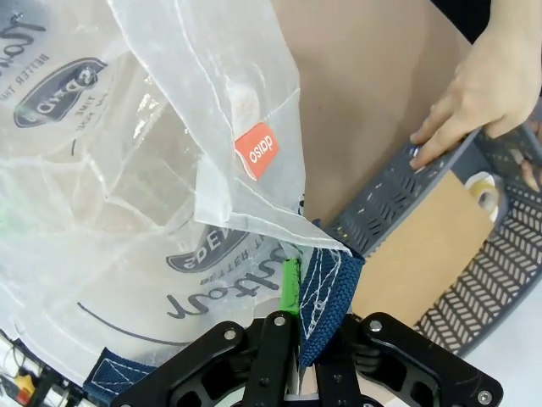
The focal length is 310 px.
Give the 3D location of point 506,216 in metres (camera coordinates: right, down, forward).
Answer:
(0.336, 0.010, 0.359)

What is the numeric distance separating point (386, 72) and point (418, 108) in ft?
0.188

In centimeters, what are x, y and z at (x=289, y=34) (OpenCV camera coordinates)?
(1.5, -19.7, 30.7)

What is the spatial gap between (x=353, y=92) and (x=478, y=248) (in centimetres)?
27.6

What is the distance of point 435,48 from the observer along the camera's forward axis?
0.300 meters

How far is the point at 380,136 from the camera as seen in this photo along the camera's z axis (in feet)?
1.092

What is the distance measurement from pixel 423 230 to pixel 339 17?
0.274 metres

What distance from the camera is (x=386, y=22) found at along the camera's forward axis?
0.295 meters

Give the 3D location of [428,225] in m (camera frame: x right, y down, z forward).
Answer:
(0.191, 0.019, 0.354)

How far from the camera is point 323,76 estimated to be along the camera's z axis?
12.46 inches

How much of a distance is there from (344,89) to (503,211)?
0.289 meters

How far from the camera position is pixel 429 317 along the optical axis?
0.384m

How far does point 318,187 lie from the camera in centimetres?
35.0

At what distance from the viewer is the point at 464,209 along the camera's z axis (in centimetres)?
35.0

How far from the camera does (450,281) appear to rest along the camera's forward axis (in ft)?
1.237

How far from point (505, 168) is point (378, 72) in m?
0.209

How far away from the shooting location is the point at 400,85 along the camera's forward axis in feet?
1.035

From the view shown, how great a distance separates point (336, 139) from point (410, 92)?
107 mm
